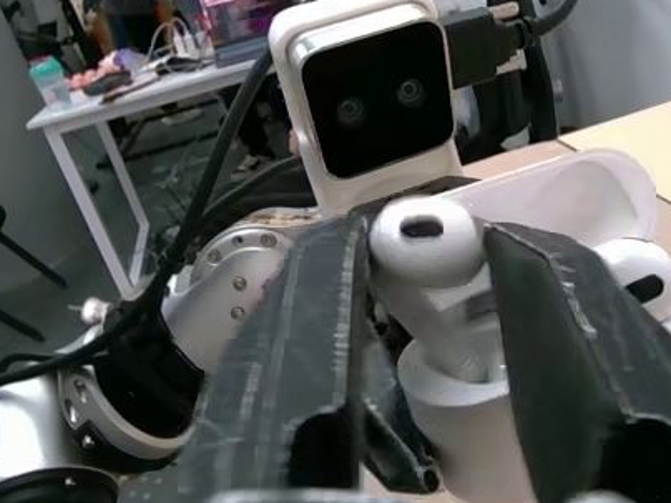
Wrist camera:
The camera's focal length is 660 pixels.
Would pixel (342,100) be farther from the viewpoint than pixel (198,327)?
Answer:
Nope
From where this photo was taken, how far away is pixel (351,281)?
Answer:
7.5 centimeters
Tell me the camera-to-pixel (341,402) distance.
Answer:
6.2 centimeters
